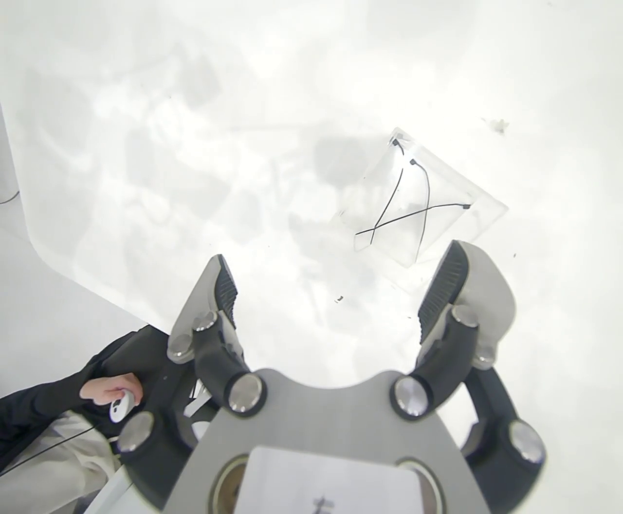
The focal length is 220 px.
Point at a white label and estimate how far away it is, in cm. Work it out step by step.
Position in the image: (282, 481)
Edge pixels: (243, 480), (418, 480)
Size in pixels = 418 − 243 = 175 px
Physical size ≈ 3.7 cm
Depth = focal length × physical size / size in pixels = 220 × 3.7 / 175 = 4.7 cm
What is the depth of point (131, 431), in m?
0.060
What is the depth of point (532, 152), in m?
0.161
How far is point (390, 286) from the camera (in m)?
0.221
